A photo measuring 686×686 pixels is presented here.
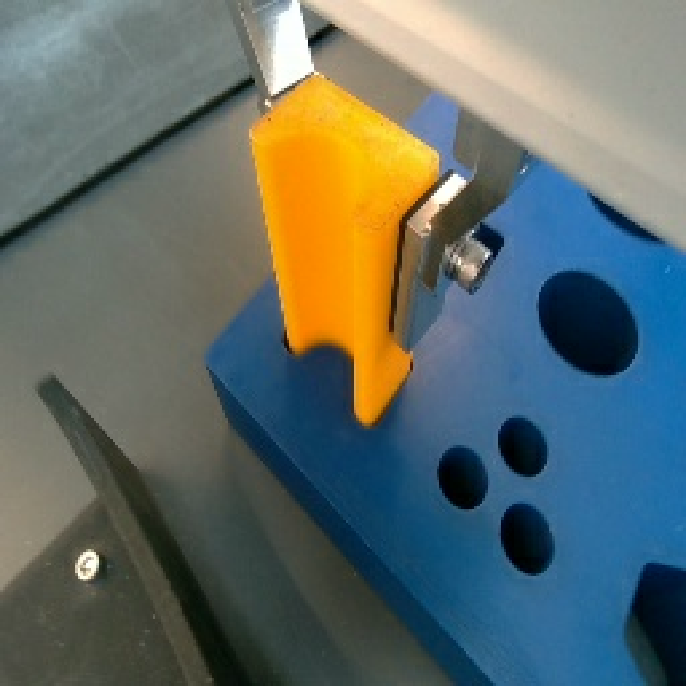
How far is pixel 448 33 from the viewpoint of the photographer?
7.4 centimetres

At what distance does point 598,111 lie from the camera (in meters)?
0.062

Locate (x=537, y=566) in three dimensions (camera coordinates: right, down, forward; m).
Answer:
(0.076, 0.063, 0.155)

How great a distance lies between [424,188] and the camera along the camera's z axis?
113 millimetres

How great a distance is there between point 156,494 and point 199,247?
120 millimetres

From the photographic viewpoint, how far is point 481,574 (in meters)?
0.141

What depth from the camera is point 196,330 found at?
243 millimetres

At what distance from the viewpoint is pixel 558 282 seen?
0.197 m

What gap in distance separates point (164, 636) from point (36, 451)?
0.106 meters

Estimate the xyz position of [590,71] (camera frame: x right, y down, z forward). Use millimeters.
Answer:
(37, -30, 60)

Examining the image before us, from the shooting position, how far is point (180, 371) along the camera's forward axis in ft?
0.763

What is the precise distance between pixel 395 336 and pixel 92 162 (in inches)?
10.15

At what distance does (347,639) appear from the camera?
0.583 ft

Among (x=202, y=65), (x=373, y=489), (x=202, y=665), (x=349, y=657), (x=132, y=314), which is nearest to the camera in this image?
(x=202, y=665)

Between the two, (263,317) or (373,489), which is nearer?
(373,489)

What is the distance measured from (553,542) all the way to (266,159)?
0.137 m

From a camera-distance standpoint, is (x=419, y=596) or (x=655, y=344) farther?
(x=655, y=344)

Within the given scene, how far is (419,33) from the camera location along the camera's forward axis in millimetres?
79

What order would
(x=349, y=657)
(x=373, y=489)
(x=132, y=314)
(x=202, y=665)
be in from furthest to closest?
(x=132, y=314) → (x=349, y=657) → (x=373, y=489) → (x=202, y=665)

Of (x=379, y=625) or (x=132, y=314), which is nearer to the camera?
(x=379, y=625)

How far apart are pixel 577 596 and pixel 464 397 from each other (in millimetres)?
62

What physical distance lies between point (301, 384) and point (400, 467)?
4.7 centimetres

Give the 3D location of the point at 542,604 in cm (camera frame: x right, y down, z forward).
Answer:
(6.8, 6.5, 13.7)
